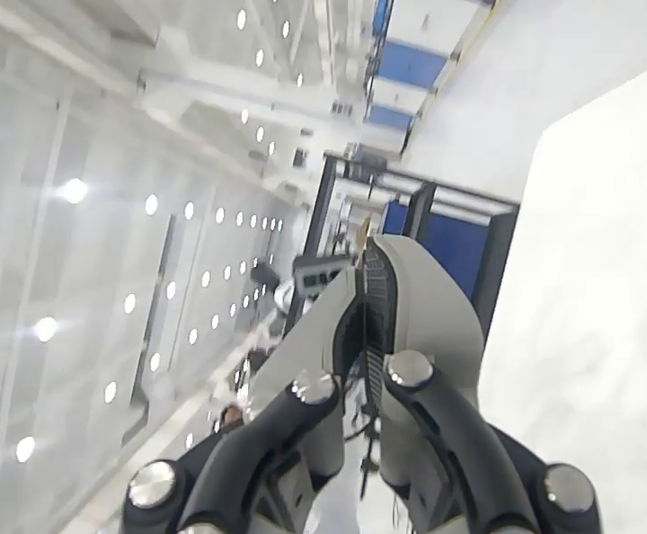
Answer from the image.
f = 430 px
Seen from the camera, the spot at pixel [28, 237] lies at a depth of 4.0 metres.
Seen from the camera, the spot at pixel [75, 240] lies at a depth of 4.6 metres.
Seen from the camera, the spot at pixel [456, 27] lies at a depth of 4.6 metres.
Seen from the camera, the spot at pixel [394, 48] lies at a depth of 5.3 metres.
Seen from the camera, the spot at pixel [253, 241] lies at a depth of 6.7 metres.
